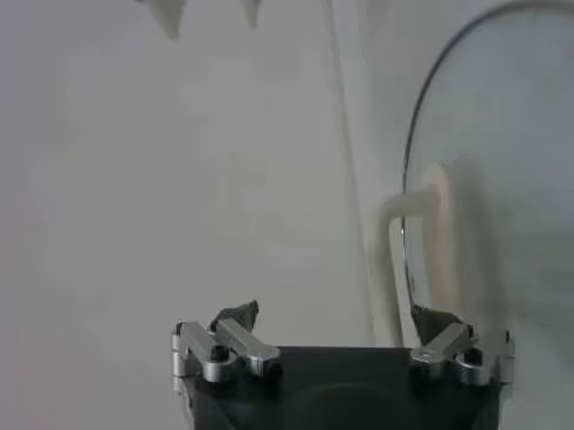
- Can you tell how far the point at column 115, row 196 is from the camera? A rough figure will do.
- 57 cm
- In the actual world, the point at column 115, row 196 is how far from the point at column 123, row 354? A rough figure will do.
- 22 cm
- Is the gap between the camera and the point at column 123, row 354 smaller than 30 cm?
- no
